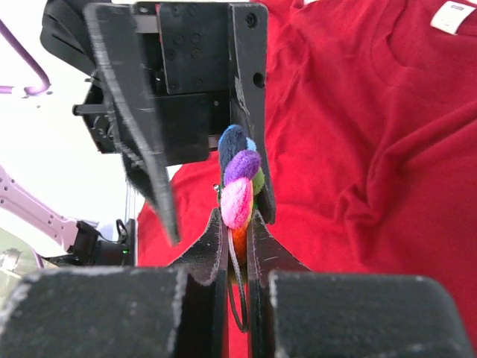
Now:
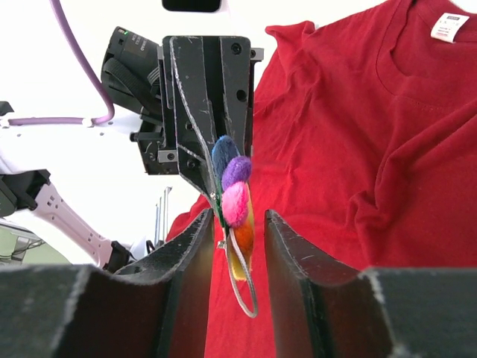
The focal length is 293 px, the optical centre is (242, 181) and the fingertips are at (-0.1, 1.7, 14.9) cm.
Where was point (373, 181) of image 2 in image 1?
[365, 176]
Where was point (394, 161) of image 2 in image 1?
[388, 158]
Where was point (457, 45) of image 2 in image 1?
[459, 37]
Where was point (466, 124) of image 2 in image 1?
[467, 126]
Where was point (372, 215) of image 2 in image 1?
[363, 212]
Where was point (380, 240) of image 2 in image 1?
[370, 238]
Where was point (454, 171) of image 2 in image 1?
[449, 172]
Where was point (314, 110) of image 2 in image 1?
[301, 93]
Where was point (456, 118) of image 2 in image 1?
[456, 118]
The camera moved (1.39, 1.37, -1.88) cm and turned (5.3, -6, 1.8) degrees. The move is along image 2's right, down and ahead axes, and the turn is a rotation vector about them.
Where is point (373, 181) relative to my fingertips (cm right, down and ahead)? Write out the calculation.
Same point in image 1: (365, 176)
Lens distortion: small
With the camera's turn undone = (365, 176) rotated by (-5.3, 6, -1.8) degrees = (403, 199)
Parallax in x = 403 − 373 = 30 px
Pixels from centre = 403 − 242 = 161 px
Depth = (focal length × move right − pixels from centre × move ahead) ÷ parallax = (293 × 1.39 − 161 × (-1.88)) ÷ 30 = (407.27 − (-302.68)) ÷ 30 = 709.95 ÷ 30 = 23.7 cm
Right of the camera ≈ 10.8 cm
Down from the camera ≈ 0.0 cm
Offset = (right, down, depth) − fingertips = (10.8, 0.0, 23.7) − (-0.1, 1.7, 14.9) = (10.9, -1.7, 8.8) cm
Would closing now pinch that exact spot? no
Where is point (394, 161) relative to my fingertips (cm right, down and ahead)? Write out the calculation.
Same point in image 1: (388, 158)
Lens distortion: small
With the camera's turn undone = (388, 158) rotated by (-5.3, 6, -1.8) degrees = (427, 179)
Parallax in x = 427 − 394 = 33 px
Pixels from centre = 427 − 242 = 185 px
Depth = (focal length × move right − pixels from centre × move ahead) ÷ parallax = (293 × 1.39 − 185 × (-1.88)) ÷ 33 = (407.27 − (-347.8)) ÷ 33 = 755.07 ÷ 33 = 22.9 cm
Right of the camera ≈ 12.1 cm
Down from the camera ≈ -1.6 cm
Offset = (right, down, depth) − fingertips = (12.1, -1.6, 22.9) − (-0.1, 1.7, 14.9) = (12.2, -3.3, 8.0) cm
Would closing now pinch that exact spot? no
